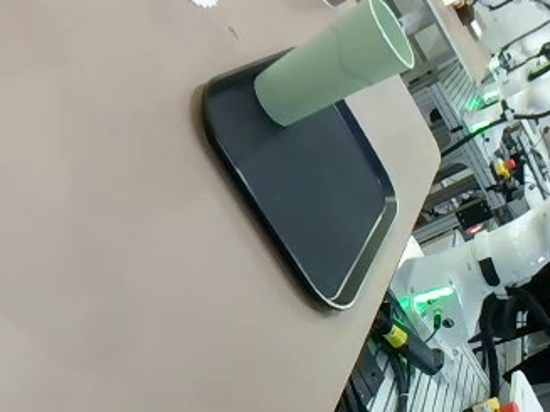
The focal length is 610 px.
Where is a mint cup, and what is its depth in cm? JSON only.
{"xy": [362, 51], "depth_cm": 55.6}
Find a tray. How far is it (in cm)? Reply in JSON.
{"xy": [310, 177], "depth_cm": 66.9}
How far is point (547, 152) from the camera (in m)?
2.89
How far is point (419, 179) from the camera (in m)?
1.03
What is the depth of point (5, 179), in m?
0.32
